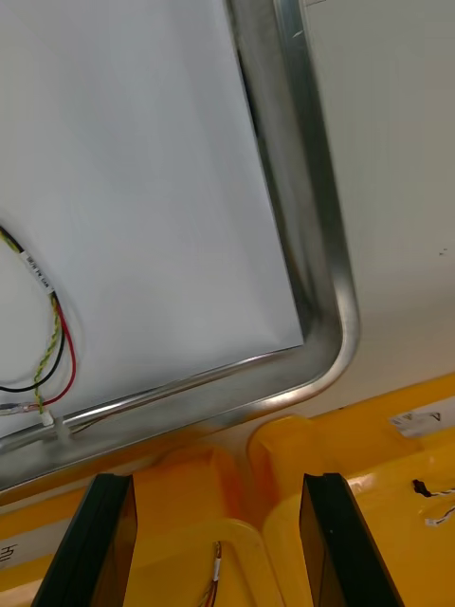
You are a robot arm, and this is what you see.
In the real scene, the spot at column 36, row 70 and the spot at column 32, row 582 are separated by 237mm, point to point.
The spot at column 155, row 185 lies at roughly 185mm from the camera.
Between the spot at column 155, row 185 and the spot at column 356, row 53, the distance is 116mm.
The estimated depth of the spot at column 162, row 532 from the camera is 180mm.
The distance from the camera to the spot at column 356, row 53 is 178mm.
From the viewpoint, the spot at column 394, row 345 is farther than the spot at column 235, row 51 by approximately 73mm.
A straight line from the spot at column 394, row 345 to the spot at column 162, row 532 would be 176mm long.
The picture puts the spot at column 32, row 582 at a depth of 178mm.
